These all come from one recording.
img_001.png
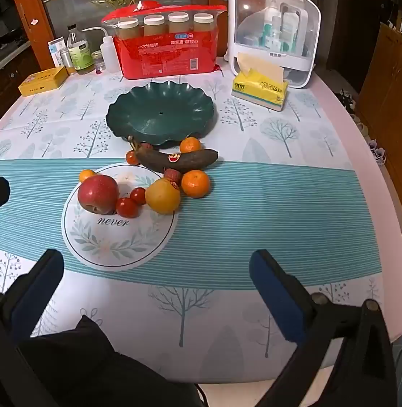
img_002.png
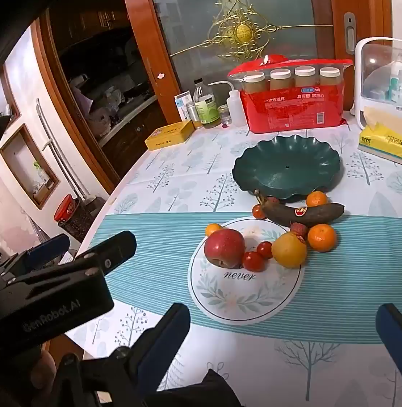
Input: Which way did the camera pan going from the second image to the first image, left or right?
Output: Right.
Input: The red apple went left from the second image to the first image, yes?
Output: Yes.
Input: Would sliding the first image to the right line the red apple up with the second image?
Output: Yes.
